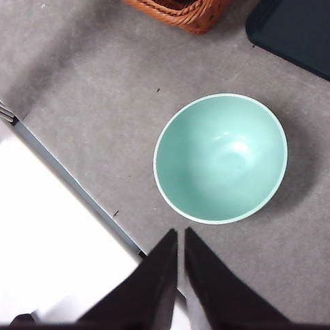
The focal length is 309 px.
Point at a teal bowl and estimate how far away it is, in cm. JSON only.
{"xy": [220, 158], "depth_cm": 32.4}
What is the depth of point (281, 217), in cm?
28.9
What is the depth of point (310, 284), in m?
0.265
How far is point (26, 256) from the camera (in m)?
0.378
